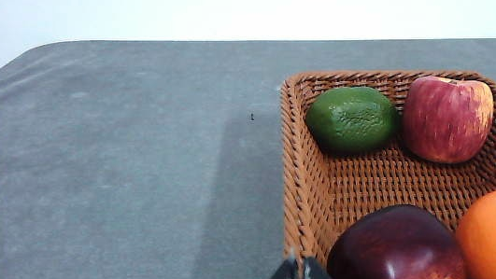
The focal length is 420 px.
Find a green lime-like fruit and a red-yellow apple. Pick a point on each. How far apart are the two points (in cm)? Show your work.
Green lime-like fruit: at (350, 120), depth ~ 35.0 cm
Red-yellow apple: at (447, 113), depth ~ 33.0 cm
Offset in the image plane ~ 7.3 cm
Depth offset = 35.0 - 33.0 = 2.0 cm
Total distance = sqrt(offset in the image plane**2 + depth offset**2) = sqrt(7.3**2 + 2.0**2) = 7.6 cm
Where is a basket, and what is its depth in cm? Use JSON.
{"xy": [332, 192], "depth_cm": 33.4}
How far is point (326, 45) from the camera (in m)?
0.704
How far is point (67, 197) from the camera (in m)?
0.345
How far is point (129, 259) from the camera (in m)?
0.288
